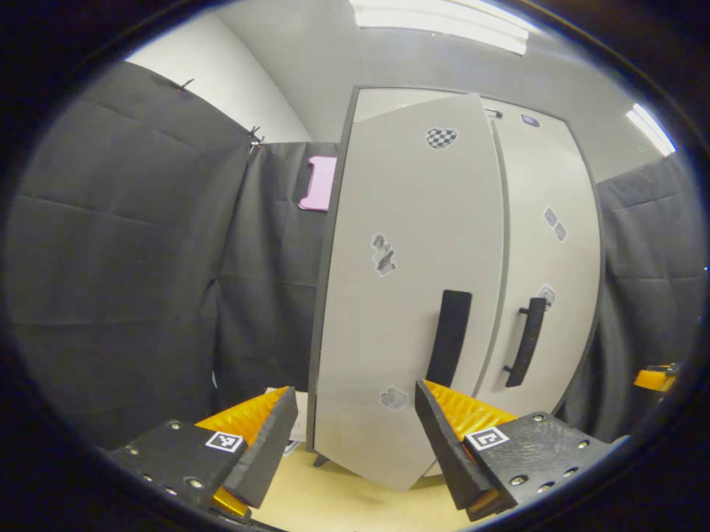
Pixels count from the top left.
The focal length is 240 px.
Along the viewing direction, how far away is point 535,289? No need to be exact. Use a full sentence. Measured from the camera, point 535,289 is 10 inches away.
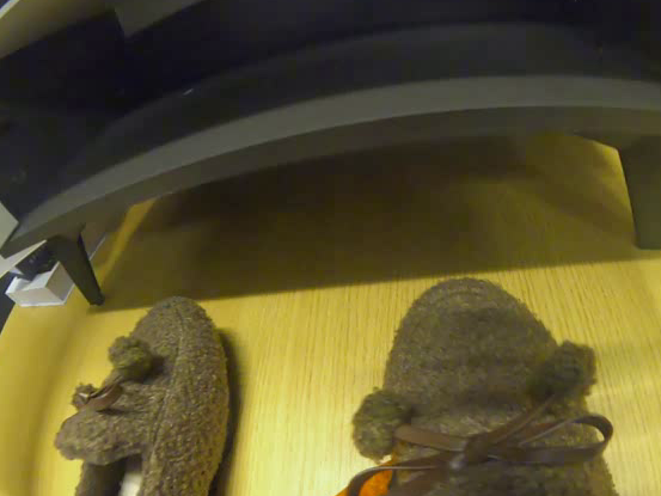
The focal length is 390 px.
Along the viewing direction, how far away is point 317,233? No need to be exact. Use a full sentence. Measured from the camera, point 317,233 is 11 inches away.
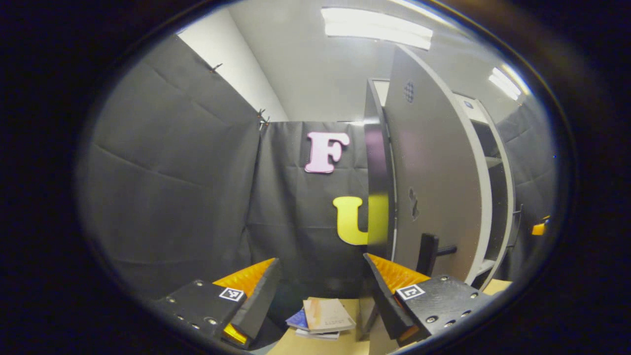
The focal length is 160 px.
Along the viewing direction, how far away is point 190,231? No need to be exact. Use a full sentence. Measured from the camera, point 190,231 is 18 inches away.
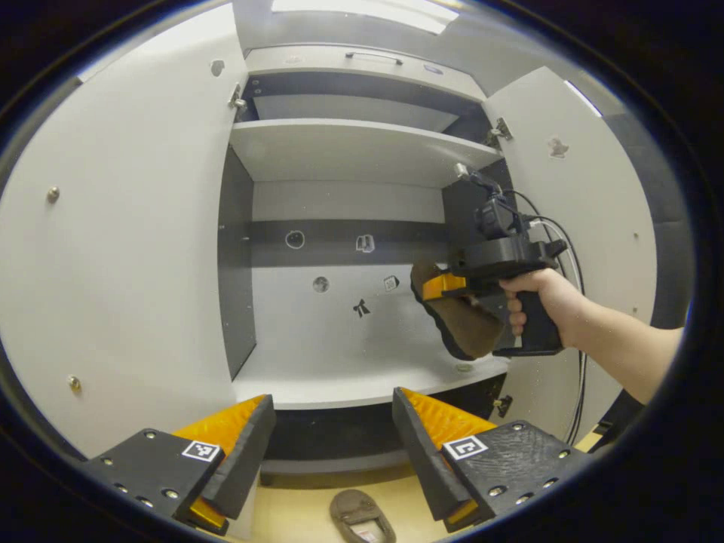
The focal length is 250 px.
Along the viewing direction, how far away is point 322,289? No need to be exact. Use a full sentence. Measured from the camera, point 322,289 is 19 inches away.
